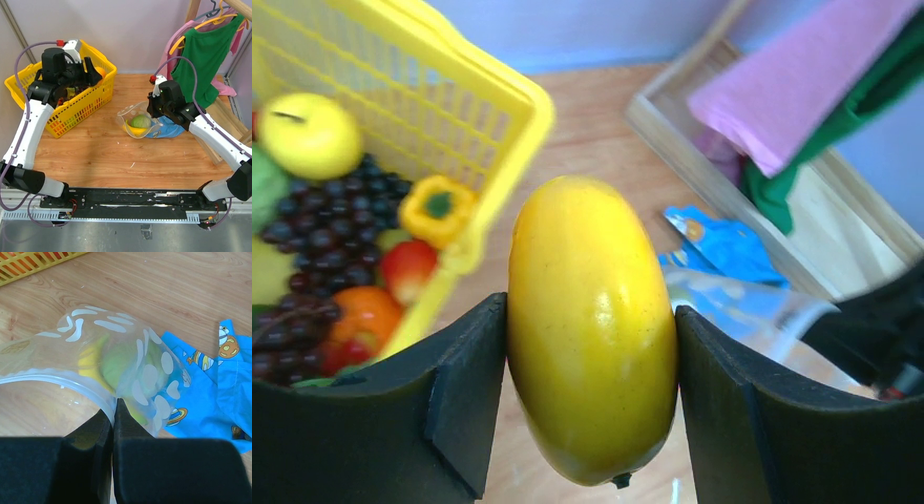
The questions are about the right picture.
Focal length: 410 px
Q: How far away does the smooth yellow fruit at (590, 326) sit from the point where this was shot in centimetres? Digits only.
A: 11.2
Q: How far away does the point at (837, 18) sit from the point where this was shot in centimetres? Digits only.
A: 30.5
Q: How far away does the point at (707, 445) sit from the point where this was shot in centimetres? Digits only.
A: 10.4
Q: How far away does the point at (586, 173) sit from the point where this was shot in centimetres? Digits only.
A: 57.8
